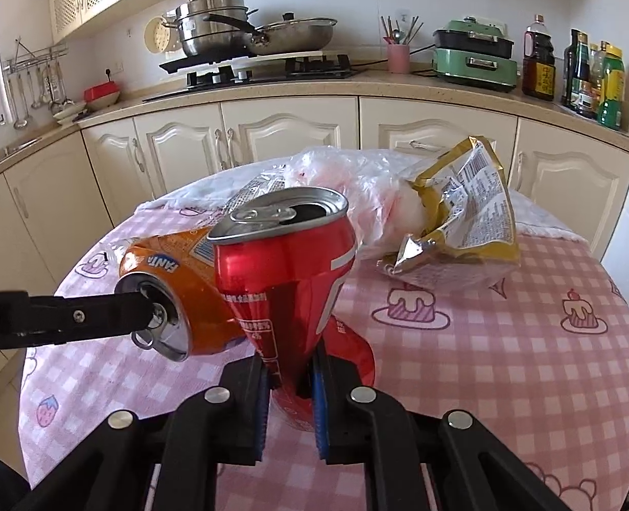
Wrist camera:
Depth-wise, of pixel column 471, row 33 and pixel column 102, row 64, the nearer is pixel column 471, row 33.
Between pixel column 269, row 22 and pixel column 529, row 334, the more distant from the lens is pixel column 269, row 22.
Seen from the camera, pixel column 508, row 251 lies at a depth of 6.5 inches.
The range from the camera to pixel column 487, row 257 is 6.6 inches.
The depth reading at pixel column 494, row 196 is 7.6 inches.
